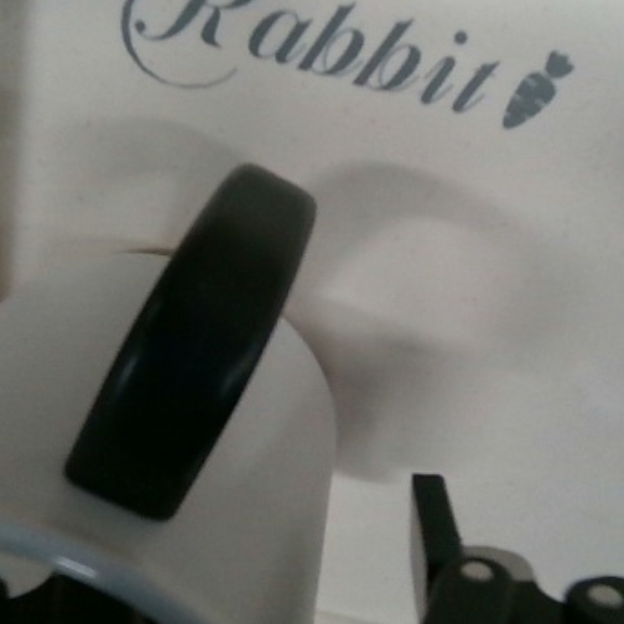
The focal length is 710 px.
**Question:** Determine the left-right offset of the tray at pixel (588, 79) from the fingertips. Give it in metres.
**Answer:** Right 0.056 metres

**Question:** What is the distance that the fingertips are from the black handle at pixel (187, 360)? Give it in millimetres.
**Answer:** 95 millimetres

